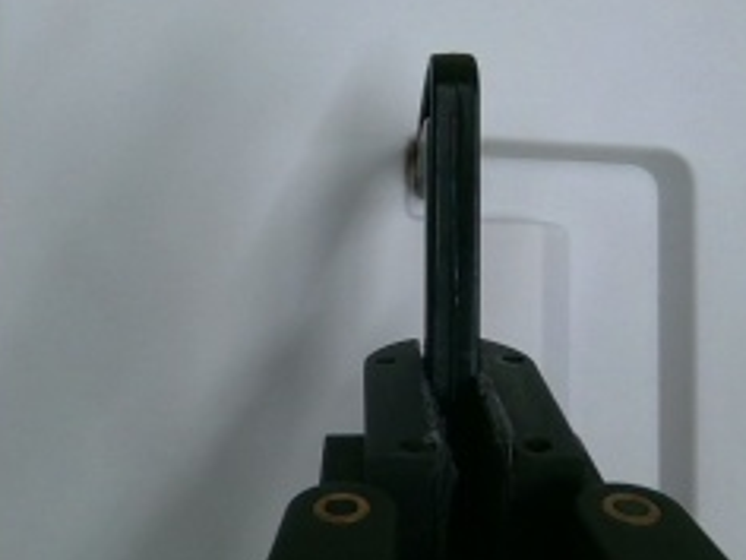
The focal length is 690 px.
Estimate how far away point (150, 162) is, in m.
0.138
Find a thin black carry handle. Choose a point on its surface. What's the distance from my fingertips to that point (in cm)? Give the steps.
Where the fingertips would meet: pixel (441, 397), depth ~ 11.4 cm
Thin black carry handle: pixel (450, 109), depth ~ 9.0 cm
Forward = object depth - fingertip depth = 9.0 - 11.4 = -2.4 cm
Right of the fingertips ~ -0.1 cm
Down from the fingertips ~ -3.9 cm
Distance = sqrt(forward**2 + right**2 + down**2) = sqrt((-2.4)**2 + (-0.1)**2 + (-3.9)**2) = 4.6 cm
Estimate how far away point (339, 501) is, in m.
0.076
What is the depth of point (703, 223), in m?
0.149
